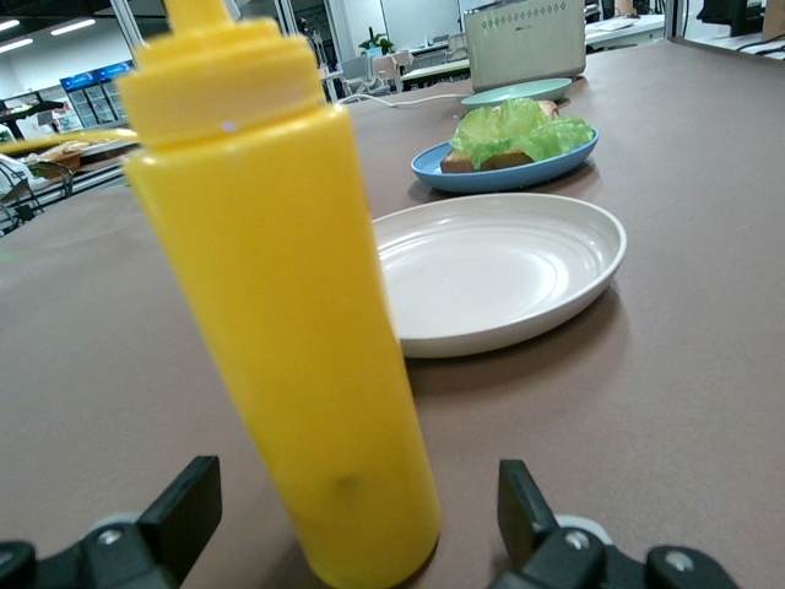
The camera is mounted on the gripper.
Question: Scanning the image right to left, which of the bottle at pixel (x=243, y=174) or the lettuce would the arm reach last?
Answer: The bottle.

Question: If you counted objects on each side of the photo's vertical midline, which side's count, left or right, would leave out the bottle at pixel (x=243, y=174)?
Answer: Right.

Question: Would a stick that only spans the distance from the camera to the lettuce be long enough to touch the bottle at pixel (x=243, y=174) from the camera?
Answer: Yes.

Question: Sliding the lettuce straight sideways out of the frame, which way is the shorter trip, left or right?
Answer: Right.

Question: Does the part of the blue plate at pixel (x=528, y=174) fall inside the left half of the frame?
Answer: No.

